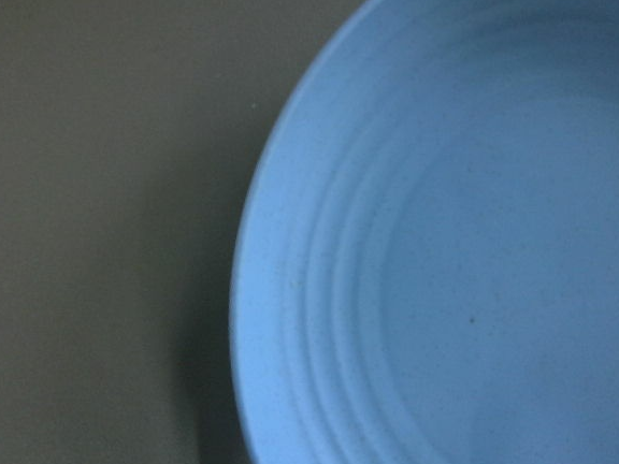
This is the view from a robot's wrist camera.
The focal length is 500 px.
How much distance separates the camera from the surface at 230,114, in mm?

155 mm

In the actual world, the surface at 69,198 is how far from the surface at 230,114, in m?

0.055 m

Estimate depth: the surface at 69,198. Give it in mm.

149 mm

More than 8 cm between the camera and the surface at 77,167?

yes

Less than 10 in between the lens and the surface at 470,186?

yes

